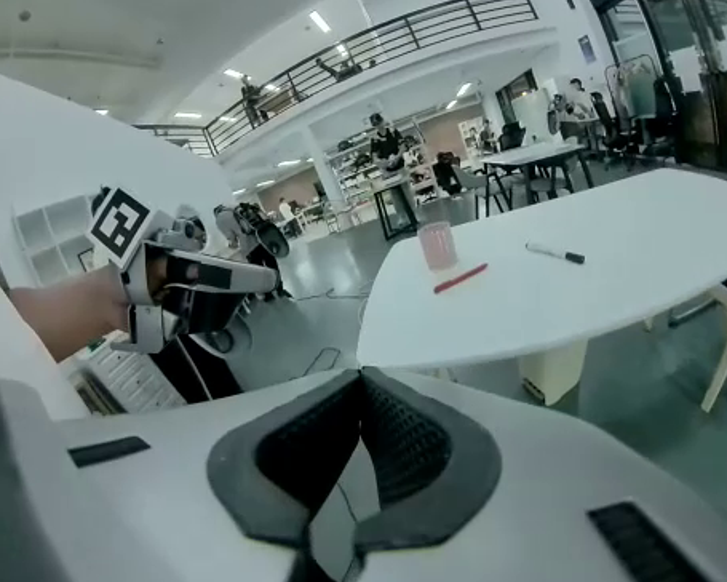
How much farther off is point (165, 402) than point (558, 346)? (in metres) 1.21
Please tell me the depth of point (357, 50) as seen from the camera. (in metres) 3.34
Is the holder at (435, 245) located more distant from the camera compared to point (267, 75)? no
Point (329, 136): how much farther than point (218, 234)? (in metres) 1.81
